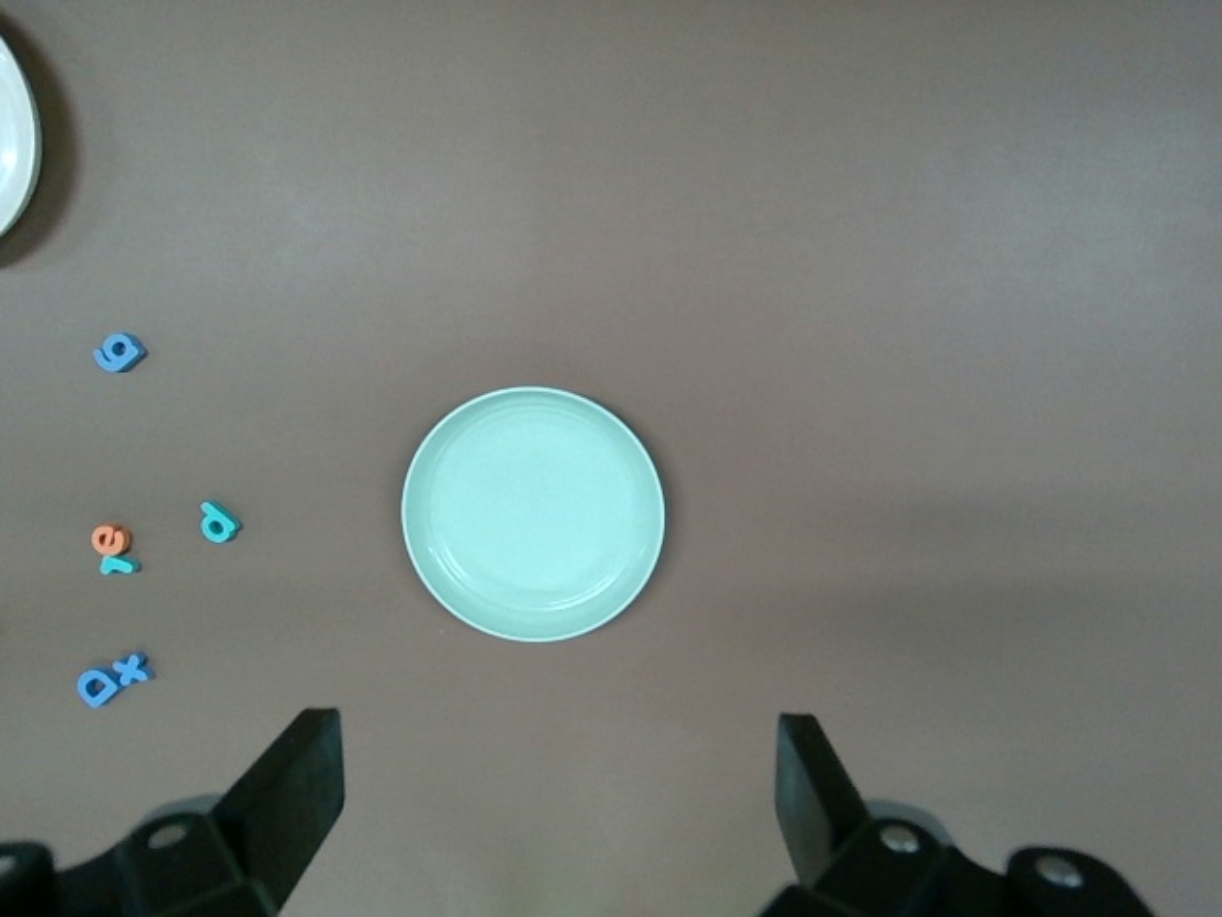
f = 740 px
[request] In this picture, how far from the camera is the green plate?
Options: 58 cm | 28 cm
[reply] 58 cm
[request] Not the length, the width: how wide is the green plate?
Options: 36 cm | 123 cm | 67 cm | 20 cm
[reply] 20 cm
